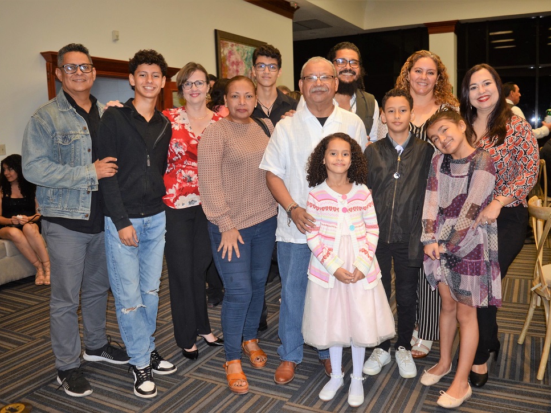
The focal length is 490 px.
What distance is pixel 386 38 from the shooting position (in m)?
11.7

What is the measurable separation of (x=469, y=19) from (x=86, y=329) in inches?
404

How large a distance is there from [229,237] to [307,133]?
67cm

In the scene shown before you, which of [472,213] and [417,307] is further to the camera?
[417,307]

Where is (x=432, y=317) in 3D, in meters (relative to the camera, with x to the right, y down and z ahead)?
(0.92, 0.65, 2.90)

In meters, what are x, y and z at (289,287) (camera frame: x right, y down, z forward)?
(0.07, 0.43, 2.62)

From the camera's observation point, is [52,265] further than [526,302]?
No

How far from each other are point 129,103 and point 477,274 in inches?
75.5

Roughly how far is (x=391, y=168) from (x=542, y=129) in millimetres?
5713

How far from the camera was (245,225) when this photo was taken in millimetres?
2578

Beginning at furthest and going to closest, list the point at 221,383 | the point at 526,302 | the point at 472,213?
the point at 526,302
the point at 221,383
the point at 472,213

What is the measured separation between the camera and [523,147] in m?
2.35

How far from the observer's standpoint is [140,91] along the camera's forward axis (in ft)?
8.33

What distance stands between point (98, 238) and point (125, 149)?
561 millimetres

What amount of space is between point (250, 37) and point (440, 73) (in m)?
5.65

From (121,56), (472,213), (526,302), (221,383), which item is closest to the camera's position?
(472,213)

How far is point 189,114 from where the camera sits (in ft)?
9.26

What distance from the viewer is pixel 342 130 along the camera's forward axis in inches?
101

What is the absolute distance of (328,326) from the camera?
7.94ft

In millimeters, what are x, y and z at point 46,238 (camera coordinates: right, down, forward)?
(-1211, 172, 2604)

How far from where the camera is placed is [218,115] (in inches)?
115

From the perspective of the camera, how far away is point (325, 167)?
2456 mm

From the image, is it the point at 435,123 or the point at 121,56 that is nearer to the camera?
the point at 435,123
